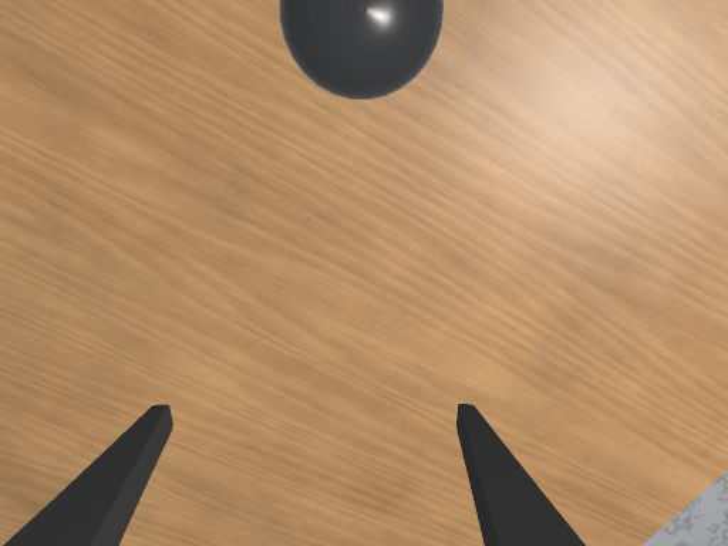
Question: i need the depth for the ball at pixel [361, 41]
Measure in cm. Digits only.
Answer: 13.0

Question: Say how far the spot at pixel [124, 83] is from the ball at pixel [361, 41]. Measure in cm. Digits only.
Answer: 9.4

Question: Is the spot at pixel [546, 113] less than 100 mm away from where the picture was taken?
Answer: No

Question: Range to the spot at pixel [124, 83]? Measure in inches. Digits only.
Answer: 6.9

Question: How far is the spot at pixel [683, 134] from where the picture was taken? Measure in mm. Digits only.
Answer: 186

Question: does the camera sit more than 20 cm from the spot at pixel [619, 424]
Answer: Yes

